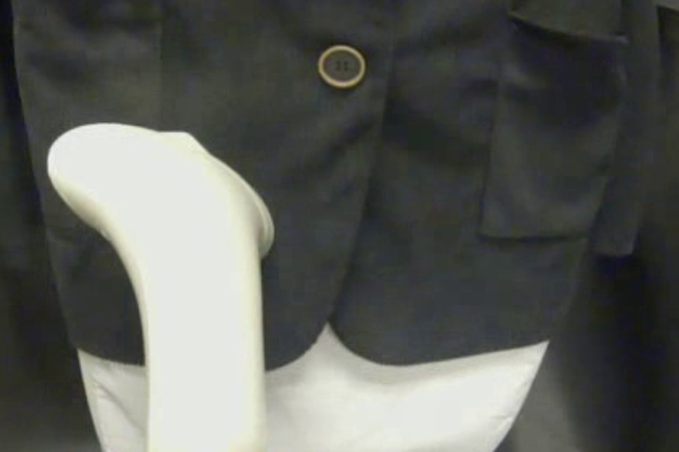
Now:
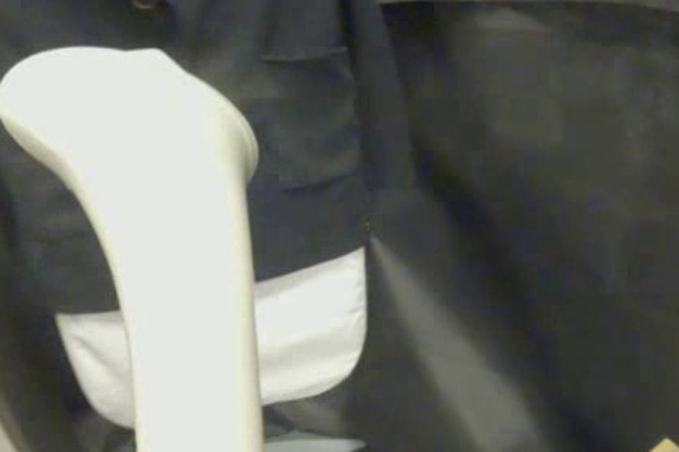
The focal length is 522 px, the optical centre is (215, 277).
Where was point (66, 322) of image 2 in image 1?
[84, 354]
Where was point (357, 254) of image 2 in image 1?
[539, 347]
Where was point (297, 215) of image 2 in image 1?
[483, 280]
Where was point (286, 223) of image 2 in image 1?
[462, 292]
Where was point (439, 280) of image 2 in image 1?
[565, 344]
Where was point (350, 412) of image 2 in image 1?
hidden
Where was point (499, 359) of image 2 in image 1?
out of view
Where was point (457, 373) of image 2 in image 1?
[540, 450]
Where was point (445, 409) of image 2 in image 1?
out of view
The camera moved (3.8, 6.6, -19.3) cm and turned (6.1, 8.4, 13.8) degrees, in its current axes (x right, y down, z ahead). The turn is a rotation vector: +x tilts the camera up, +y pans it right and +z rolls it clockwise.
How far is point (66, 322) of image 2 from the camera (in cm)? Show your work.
Same point in image 1: (84, 354)
Lens distortion: too large to triangulate
Estimated depth ≈ 49.8 cm
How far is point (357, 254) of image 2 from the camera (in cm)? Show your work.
Same point in image 1: (539, 347)
Lens distortion: too large to triangulate
Estimated depth ≈ 51.9 cm
